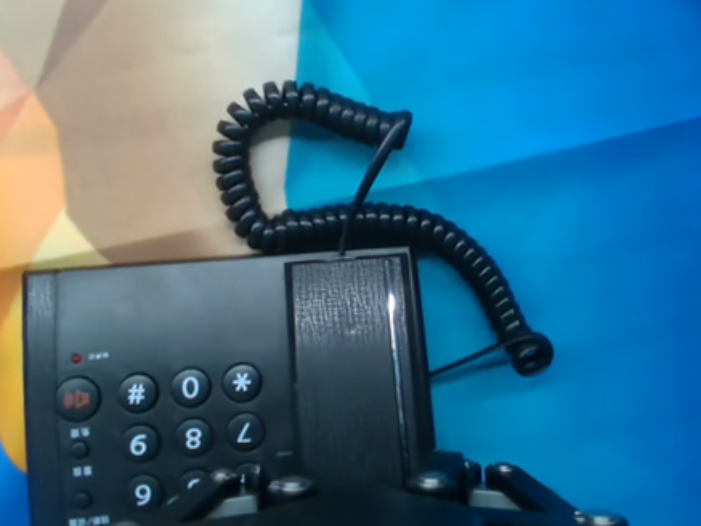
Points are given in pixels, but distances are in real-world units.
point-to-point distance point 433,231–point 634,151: 89 mm
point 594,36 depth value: 282 mm
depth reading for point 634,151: 290 mm
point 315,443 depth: 273 mm
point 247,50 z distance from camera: 274 mm
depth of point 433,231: 281 mm
